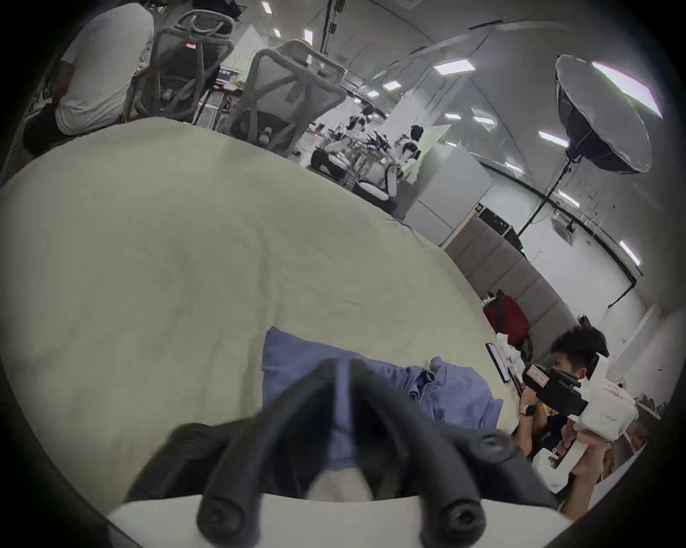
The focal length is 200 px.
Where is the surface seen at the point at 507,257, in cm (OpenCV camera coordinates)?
(90.5, -9.4, 88.5)

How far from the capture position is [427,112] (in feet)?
13.558

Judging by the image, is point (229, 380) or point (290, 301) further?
point (290, 301)

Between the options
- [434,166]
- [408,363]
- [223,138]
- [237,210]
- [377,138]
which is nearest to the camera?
[408,363]

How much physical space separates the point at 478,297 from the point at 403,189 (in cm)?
302.3

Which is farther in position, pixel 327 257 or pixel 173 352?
pixel 327 257

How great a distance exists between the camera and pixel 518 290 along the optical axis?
782 millimetres

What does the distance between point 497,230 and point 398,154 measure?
2.628 metres

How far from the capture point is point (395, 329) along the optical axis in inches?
13.94

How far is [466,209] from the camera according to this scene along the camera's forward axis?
2.990 metres

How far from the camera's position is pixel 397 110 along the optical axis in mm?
4246

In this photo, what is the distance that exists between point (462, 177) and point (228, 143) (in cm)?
328.6

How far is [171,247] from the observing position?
206mm

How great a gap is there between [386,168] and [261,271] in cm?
305.5

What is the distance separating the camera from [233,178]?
43.3 centimetres

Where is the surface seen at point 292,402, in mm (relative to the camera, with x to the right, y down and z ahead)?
(-21, 52, 70)

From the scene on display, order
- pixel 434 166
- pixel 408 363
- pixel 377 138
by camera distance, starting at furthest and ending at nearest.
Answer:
pixel 434 166 > pixel 377 138 > pixel 408 363

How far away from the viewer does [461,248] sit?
3.924 feet

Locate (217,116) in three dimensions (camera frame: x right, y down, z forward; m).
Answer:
(-0.760, -0.950, 0.817)

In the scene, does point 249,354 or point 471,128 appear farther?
point 471,128

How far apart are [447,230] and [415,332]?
3454mm

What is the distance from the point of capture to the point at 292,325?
0.240 metres

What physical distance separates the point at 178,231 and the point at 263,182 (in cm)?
34.1
